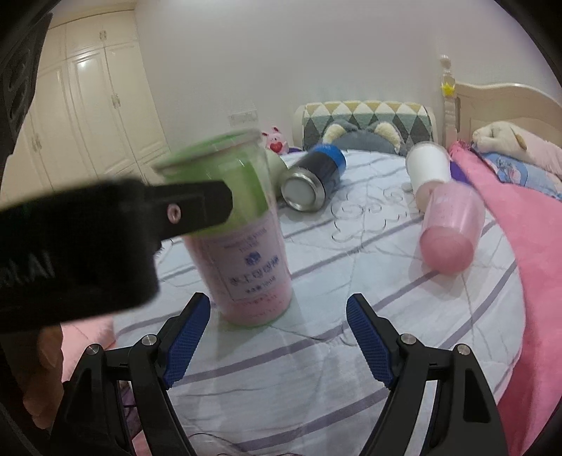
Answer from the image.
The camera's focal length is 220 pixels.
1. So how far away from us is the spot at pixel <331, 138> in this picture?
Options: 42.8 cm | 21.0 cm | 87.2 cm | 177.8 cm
87.2 cm
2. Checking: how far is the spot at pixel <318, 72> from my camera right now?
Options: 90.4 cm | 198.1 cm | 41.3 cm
90.4 cm
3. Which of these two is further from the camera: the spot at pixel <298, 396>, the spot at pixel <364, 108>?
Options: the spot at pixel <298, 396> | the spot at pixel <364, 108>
the spot at pixel <364, 108>
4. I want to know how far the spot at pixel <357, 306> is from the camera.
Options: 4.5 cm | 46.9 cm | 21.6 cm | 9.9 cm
9.9 cm
